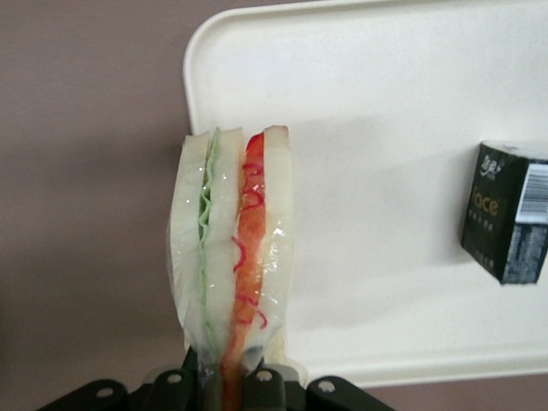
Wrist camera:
Prompt: Where in the image do you see a sandwich, and how far from the camera (in cm)? Answer "null" if you can't see it.
Response: [234, 241], 13.2 centimeters

Prompt: how far away is pixel [278, 219] from the camera in this shot
Tell me briefly.
Response: The distance from the camera to pixel [278, 219] is 13.5 centimeters.

Prompt: camera to pixel [506, 179] distance pls
Tell me briefly.
Response: Pixel [506, 179] has a depth from the camera of 21.9 centimeters.

